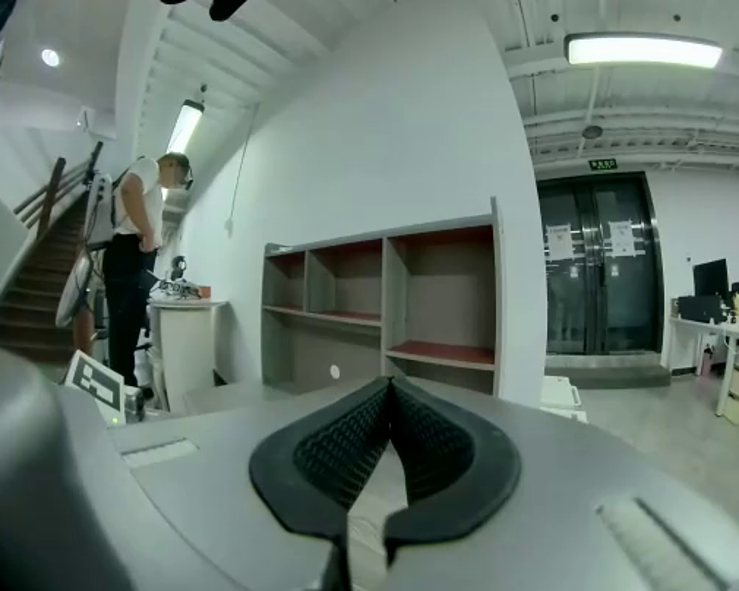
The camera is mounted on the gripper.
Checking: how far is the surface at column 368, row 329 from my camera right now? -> 696 mm
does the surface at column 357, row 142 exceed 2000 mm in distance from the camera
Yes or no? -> no
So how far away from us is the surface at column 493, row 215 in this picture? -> 358 mm
